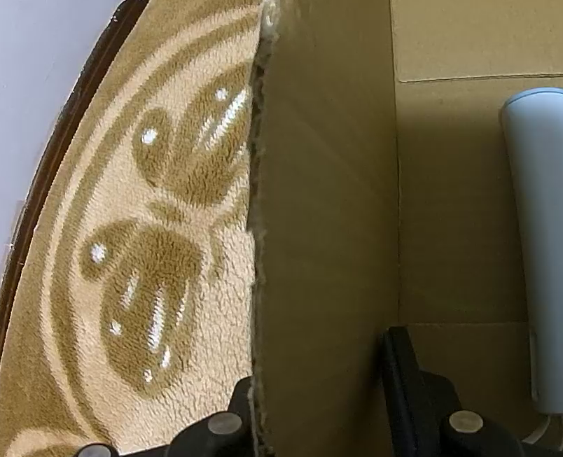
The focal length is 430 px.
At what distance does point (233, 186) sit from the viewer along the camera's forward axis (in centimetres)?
22.0

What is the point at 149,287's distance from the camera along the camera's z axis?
0.235m

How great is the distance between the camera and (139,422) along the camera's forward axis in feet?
0.732

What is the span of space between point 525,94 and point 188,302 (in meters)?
0.181

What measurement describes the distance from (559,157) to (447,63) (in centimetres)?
7.0

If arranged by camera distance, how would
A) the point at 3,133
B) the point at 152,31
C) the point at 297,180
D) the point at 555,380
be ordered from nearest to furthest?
the point at 297,180, the point at 555,380, the point at 152,31, the point at 3,133

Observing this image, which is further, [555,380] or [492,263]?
[492,263]

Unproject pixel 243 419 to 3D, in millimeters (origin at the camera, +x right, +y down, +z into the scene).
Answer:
(-9, 39, 82)

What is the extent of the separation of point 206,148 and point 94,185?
98 millimetres

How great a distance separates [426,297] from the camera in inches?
6.08

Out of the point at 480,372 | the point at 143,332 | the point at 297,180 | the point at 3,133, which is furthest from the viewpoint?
the point at 3,133

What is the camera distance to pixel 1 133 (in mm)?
860

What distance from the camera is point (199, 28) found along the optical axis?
0.269 m

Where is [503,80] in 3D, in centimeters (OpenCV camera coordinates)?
(9.1, -6.3, 15.6)

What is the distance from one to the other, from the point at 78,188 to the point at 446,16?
26.0 cm

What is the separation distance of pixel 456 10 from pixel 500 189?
8.9cm

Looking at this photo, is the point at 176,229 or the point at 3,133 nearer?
the point at 176,229

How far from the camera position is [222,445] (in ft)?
0.241

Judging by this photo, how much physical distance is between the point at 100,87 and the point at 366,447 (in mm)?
318

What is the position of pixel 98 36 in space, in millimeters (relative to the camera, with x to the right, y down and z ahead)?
(-490, -492, 974)

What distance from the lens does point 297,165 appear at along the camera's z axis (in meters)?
0.081

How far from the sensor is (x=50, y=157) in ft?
3.211

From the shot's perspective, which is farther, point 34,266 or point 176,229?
point 34,266
